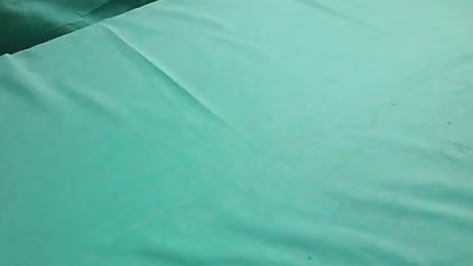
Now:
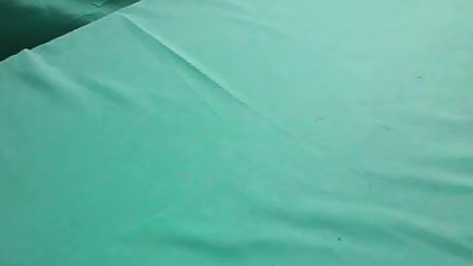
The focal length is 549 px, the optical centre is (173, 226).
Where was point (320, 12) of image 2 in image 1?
[299, 36]
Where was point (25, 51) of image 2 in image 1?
[6, 55]
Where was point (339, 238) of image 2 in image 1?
[309, 258]
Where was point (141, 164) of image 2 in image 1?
[118, 175]
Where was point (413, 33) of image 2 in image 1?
[387, 61]
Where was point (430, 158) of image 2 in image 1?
[400, 184]
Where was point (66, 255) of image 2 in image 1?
[38, 263]
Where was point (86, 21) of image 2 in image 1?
[69, 30]
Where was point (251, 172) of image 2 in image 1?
[227, 188]
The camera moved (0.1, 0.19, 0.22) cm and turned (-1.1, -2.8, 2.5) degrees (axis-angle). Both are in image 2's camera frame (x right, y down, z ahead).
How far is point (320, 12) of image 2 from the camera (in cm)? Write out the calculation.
Same point in image 1: (299, 36)
Lens distortion: small
Without the rotation = (299, 36) rotated by (1.1, 2.8, -2.5) degrees = (320, 16)
Shift in y = 16 - 12 = 4 px, too small to triangulate
Estimated depth ~ 55.3 cm
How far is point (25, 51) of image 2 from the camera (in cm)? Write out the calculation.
Same point in image 1: (6, 55)
Lens distortion: small
Without the rotation = (6, 55) rotated by (1.1, 2.8, -2.5) degrees = (27, 53)
Shift in x = 27 - 25 = 2 px, too small to triangulate
Estimated depth ~ 58.6 cm
